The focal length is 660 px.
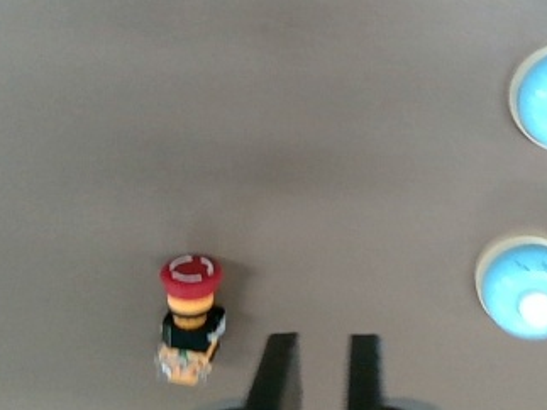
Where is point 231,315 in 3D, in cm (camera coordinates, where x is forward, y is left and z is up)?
(45.9, 2.7, -7.3)

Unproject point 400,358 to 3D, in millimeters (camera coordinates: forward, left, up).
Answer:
(445, -86, -102)

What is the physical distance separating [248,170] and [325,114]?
0.062m

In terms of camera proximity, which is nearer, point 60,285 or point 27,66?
point 27,66

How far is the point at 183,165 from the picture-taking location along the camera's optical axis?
43.1 centimetres

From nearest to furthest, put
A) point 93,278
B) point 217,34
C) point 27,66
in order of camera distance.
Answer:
1. point 217,34
2. point 27,66
3. point 93,278

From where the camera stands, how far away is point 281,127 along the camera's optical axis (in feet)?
1.343

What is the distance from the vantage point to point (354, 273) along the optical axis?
43.2 centimetres

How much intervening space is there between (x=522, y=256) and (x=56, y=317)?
31.8 centimetres

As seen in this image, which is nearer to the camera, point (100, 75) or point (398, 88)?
point (398, 88)

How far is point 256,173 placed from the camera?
0.423 m

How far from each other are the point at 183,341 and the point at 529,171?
243 millimetres

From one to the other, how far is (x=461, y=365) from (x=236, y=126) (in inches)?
8.53

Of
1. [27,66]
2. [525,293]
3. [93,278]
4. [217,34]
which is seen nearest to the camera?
[525,293]

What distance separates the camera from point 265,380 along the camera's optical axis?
14.3cm

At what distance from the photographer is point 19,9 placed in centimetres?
41.8

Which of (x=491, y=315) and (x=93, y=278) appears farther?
(x=93, y=278)

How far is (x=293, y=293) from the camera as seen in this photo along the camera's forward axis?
0.445 m

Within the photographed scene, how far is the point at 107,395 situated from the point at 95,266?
0.099 m

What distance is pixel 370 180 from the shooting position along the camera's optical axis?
1.341 ft

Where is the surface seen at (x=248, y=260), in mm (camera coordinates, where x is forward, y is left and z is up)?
(444, 16, -35)

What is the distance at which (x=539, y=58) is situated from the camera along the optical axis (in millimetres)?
358

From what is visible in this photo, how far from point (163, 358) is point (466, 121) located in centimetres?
24.6
